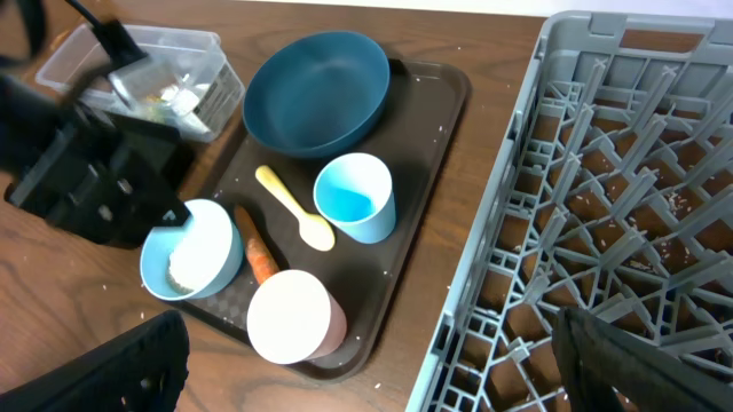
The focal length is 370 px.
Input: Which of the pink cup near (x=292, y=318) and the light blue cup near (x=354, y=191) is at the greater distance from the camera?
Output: the light blue cup
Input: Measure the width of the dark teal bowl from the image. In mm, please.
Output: 192 millimeters
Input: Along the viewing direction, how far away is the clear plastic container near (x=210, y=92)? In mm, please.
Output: 511 millimeters
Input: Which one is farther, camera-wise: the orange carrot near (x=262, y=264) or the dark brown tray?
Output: the dark brown tray
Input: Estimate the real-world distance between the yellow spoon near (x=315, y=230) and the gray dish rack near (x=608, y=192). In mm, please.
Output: 309 millimeters
